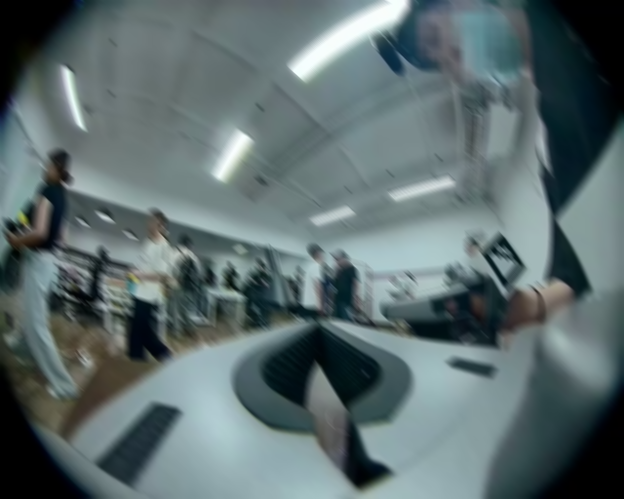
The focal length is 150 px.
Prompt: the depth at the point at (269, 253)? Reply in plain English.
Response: Depth: 0.69 m.

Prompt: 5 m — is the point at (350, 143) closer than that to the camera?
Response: Yes

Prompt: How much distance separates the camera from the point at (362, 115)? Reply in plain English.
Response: 1.76 m.

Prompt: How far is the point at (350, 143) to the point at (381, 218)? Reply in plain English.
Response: About 2.48 m apart.

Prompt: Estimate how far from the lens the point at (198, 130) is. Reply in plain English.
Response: Roughly 1.90 m.

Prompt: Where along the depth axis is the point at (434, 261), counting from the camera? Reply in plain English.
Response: Estimated at 3.05 m.

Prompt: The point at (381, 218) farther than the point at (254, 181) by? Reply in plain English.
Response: My estimate is 0.71 m.

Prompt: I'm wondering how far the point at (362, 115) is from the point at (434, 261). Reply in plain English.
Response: I get 3.52 m.

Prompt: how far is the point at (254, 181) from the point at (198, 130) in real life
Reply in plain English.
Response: Somewhere around 1.74 m.

